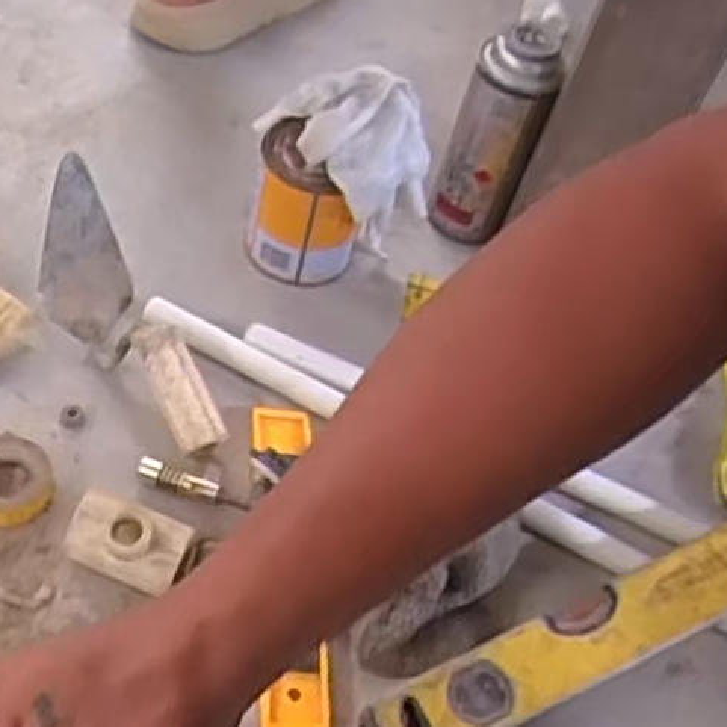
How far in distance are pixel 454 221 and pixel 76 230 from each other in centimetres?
31.3

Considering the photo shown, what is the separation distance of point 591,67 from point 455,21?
1.356 feet

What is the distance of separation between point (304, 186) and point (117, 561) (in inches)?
11.84

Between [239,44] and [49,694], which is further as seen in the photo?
[239,44]

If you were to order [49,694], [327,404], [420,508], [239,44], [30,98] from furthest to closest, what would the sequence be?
1. [239,44]
2. [30,98]
3. [327,404]
4. [420,508]
5. [49,694]

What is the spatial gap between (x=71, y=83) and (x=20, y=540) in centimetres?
46.6

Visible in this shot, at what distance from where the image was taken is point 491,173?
858 millimetres

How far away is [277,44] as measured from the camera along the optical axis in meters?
1.05

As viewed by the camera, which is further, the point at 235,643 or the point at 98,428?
the point at 98,428

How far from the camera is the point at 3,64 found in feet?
3.18

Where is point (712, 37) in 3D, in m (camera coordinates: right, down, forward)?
(0.226, -0.213, 0.731)

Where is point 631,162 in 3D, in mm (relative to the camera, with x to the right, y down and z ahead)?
(89, -68, 375)

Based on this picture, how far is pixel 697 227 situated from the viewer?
352 mm

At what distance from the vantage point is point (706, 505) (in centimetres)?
78.5

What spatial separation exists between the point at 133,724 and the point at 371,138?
49.8cm

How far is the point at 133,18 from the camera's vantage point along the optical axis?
103.2cm

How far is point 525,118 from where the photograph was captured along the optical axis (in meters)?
0.81

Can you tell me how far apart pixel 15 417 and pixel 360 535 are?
430mm

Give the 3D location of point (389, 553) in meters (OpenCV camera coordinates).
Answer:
(0.008, 0.063, 0.370)

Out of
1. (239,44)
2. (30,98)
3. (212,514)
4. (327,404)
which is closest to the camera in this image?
(212,514)

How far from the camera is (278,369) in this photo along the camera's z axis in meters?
0.78

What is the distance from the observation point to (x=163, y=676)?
1.131ft
